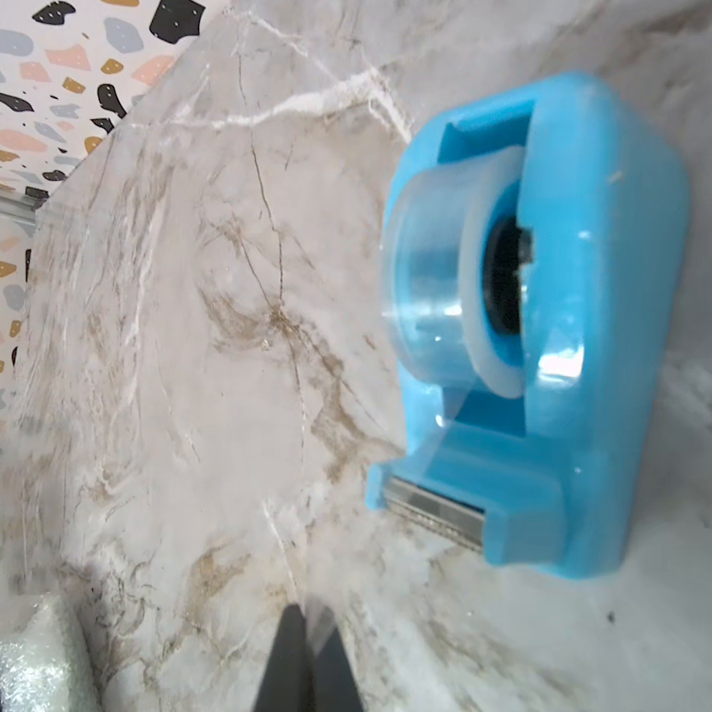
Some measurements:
Mirror this picture across its horizontal midline: is the blue tape dispenser now left or right of centre?
right
If each half of the frame held a separate inventory, which half's inventory, left or right, would contain the blue tape dispenser?
right
